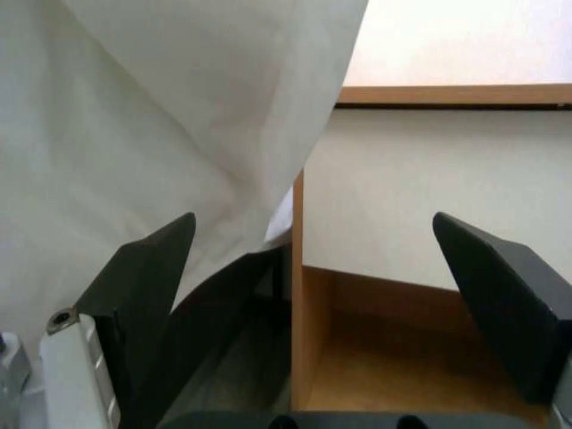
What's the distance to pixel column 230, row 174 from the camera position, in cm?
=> 21.1 centimetres
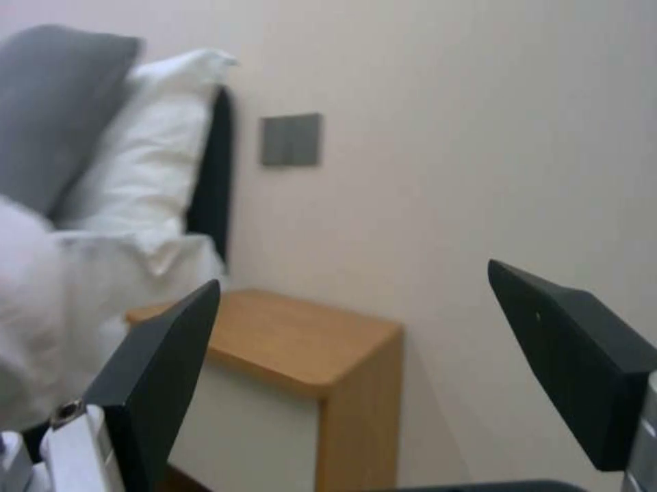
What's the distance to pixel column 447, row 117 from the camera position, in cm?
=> 62.8 centimetres
